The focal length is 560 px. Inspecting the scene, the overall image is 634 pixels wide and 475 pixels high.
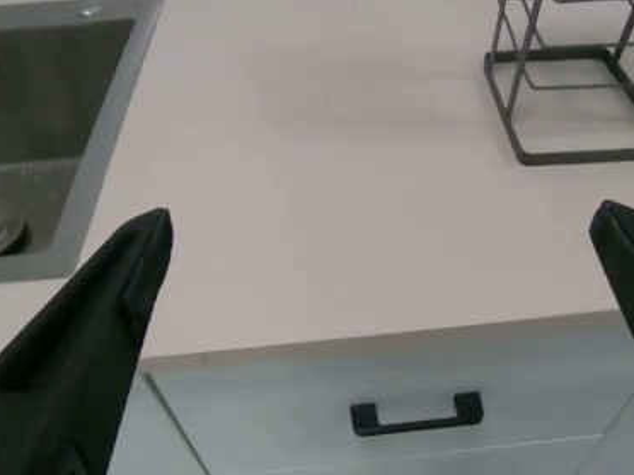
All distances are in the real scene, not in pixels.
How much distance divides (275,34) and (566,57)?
277 millimetres

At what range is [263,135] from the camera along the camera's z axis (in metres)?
0.445

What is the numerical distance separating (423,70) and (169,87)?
22.6 centimetres

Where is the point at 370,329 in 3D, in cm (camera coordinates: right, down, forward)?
(3.0, 5.2, 30.8)

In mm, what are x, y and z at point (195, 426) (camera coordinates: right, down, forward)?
(-88, 136, 399)

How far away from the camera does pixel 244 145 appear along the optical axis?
1.437 feet

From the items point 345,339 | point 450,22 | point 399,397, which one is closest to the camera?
point 345,339

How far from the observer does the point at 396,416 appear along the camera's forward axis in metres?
0.411

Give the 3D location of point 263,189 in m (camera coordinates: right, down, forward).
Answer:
(-0.038, -0.033, 0.399)

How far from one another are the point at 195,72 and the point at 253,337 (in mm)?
308

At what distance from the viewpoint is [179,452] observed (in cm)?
44.0

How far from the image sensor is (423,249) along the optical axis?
347 millimetres

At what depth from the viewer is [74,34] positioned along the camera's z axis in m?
0.622

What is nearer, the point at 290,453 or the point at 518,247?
the point at 518,247

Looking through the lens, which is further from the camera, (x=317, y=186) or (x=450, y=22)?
(x=450, y=22)

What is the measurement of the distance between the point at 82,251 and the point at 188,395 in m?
0.118

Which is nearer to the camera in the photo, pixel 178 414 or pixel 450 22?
pixel 178 414

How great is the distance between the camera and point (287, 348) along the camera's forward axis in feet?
1.013

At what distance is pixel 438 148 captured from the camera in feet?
1.364

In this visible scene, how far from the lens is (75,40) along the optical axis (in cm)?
62.6

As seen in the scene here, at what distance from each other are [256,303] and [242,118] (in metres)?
0.195

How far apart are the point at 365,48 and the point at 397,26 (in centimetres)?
5.3

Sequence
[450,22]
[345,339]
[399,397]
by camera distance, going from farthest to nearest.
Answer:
[450,22], [399,397], [345,339]
